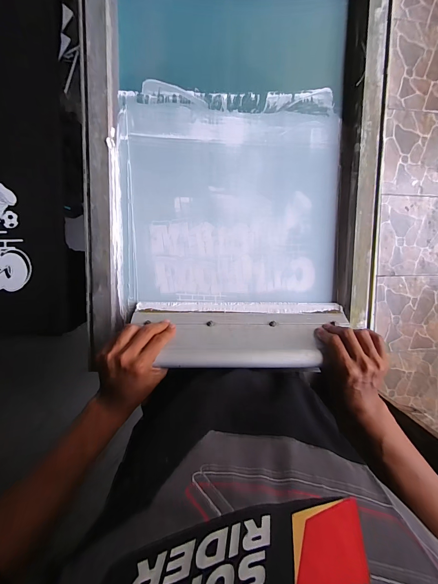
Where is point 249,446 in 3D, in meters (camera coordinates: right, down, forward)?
(0.029, 0.144, 0.270)

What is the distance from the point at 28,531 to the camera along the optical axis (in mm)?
327

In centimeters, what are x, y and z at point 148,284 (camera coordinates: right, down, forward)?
(-12.1, -1.4, 49.8)

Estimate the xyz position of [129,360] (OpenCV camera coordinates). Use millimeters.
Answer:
(-115, 88, 371)

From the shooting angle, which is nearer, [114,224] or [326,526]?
[326,526]

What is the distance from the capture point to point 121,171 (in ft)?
1.572

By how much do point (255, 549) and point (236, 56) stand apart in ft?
2.047

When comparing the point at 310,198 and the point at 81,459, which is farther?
the point at 310,198

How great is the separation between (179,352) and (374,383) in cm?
27.4

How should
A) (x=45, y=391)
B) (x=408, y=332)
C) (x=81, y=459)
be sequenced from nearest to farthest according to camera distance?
(x=81, y=459)
(x=45, y=391)
(x=408, y=332)

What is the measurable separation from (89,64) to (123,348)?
0.430 m

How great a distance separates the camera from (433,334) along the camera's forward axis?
5.482 feet

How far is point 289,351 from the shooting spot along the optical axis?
0.427 meters

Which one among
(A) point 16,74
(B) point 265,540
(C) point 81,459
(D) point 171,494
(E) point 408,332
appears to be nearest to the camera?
(B) point 265,540

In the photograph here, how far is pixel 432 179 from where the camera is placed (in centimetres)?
158.0

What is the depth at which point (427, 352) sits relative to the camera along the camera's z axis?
1689 mm

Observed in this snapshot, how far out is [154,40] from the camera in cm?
47.3

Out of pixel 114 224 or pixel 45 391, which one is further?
pixel 45 391

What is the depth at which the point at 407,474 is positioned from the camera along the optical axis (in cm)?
39.3

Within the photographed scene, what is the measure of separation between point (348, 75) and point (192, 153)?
0.288 meters

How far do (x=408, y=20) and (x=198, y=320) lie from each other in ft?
6.873

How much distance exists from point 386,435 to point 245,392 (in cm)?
22.1

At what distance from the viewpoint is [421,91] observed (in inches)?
60.46
